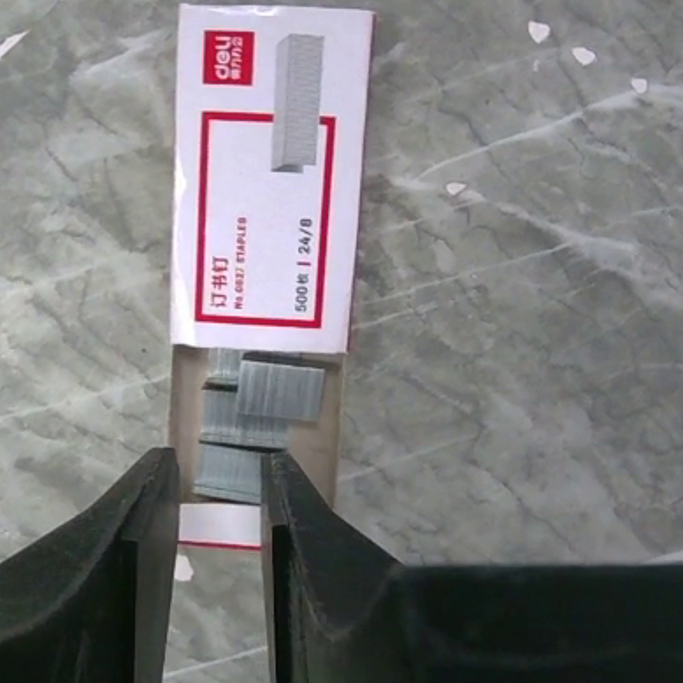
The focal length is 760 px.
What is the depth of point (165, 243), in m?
0.171
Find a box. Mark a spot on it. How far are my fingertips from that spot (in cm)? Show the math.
Where the fingertips would meet: at (217, 468), depth ≈ 14.9 cm
Box: at (273, 60), depth ≈ 15.1 cm
Forward = object depth - fingertip depth = 15.1 - 14.9 = 0.2 cm
Right of the fingertips ≈ 1.1 cm
Down from the fingertips ≈ -8.0 cm
Distance = √(forward² + right² + down²) = √(0.2² + 1.1² + (-8.0)²) = 8.1 cm
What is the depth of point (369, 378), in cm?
17.5
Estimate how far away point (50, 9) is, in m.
0.161
